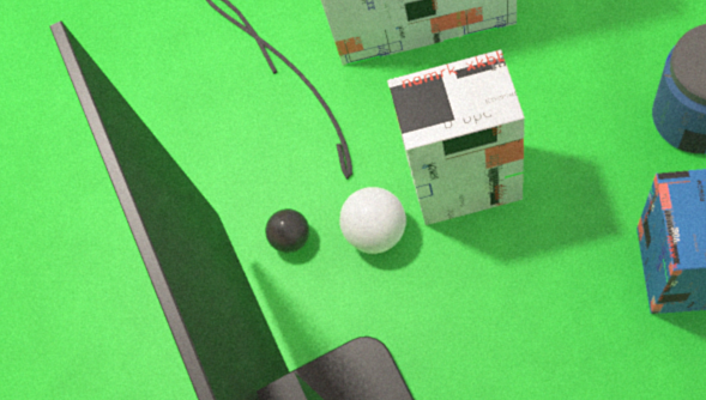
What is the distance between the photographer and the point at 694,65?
76.4 centimetres

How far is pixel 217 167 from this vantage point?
92.2 cm

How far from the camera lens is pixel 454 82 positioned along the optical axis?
2.374 feet

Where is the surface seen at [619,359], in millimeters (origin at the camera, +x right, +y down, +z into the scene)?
(234, 141, 782)

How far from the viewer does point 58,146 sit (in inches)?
37.90

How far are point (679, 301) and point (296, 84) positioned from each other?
43.9cm

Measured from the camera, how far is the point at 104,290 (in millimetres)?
889

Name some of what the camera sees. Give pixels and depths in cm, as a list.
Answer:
- ball (372, 219): 80.7 cm
- box (697, 240): 68.4 cm

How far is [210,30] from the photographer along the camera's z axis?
98.9 centimetres

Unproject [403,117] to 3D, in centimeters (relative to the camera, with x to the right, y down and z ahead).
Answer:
(4.0, -6.6, 71.8)

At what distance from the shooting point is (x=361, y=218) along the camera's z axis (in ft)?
2.65

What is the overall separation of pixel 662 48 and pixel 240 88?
0.44 m

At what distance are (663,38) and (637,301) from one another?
0.28 m

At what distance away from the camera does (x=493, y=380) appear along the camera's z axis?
793 millimetres
